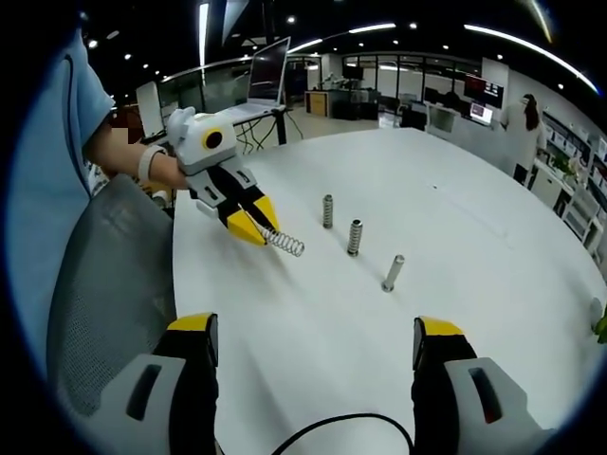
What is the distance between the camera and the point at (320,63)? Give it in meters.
4.365 meters.
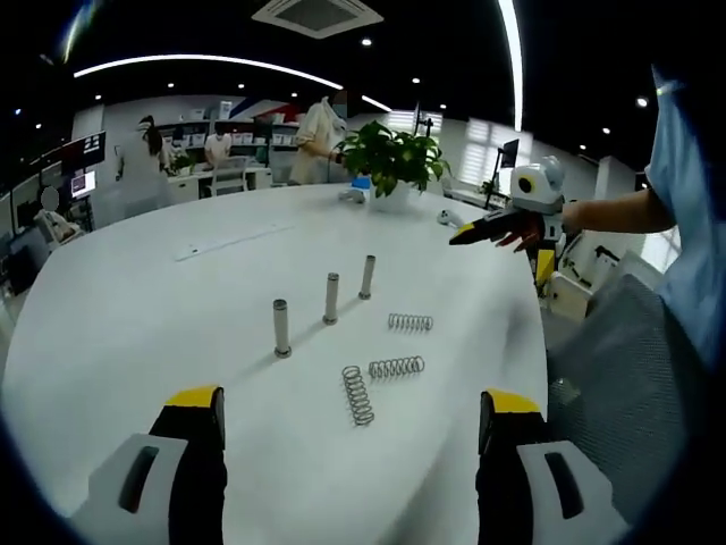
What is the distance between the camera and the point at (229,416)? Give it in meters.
0.145 meters.
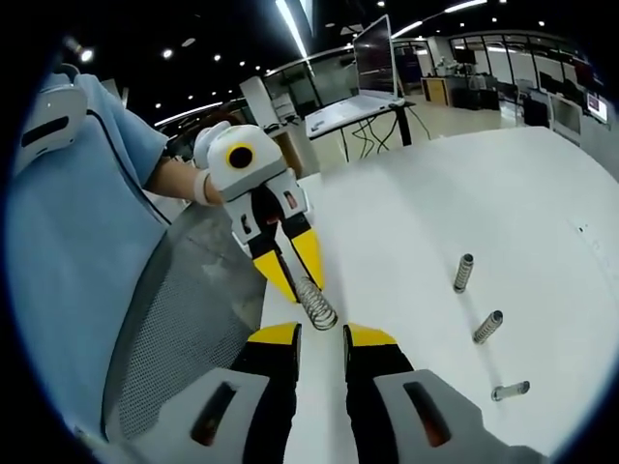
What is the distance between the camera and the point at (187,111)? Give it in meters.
3.954 meters.
